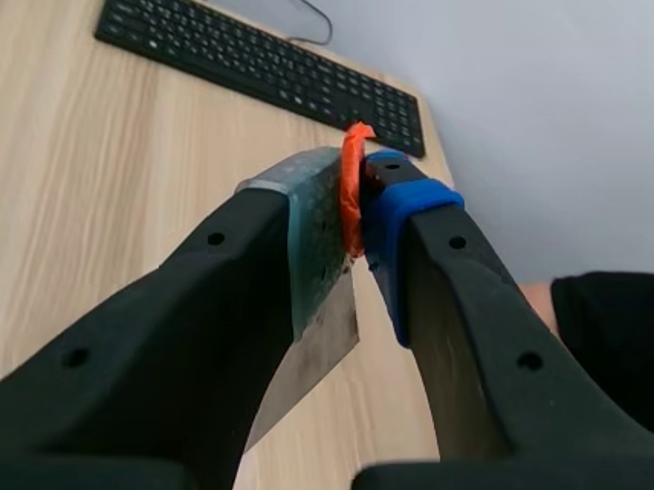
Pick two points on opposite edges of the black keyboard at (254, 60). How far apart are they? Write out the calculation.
True size: about 40.4 cm
Opposite edges: (105, 3), (419, 124)
Size in pixels = sqrt((419 - 105)^2 + (124 - 3)^2) = 337 px
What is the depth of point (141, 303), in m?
0.07
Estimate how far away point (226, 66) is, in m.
0.67
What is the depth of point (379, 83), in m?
0.83
